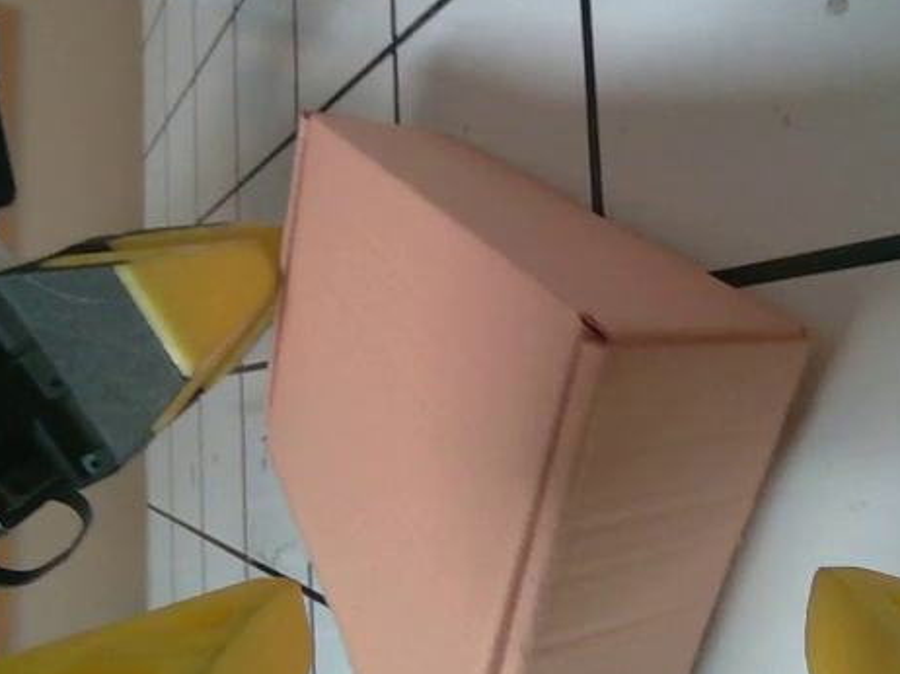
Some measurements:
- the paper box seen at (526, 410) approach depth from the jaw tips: 3 cm
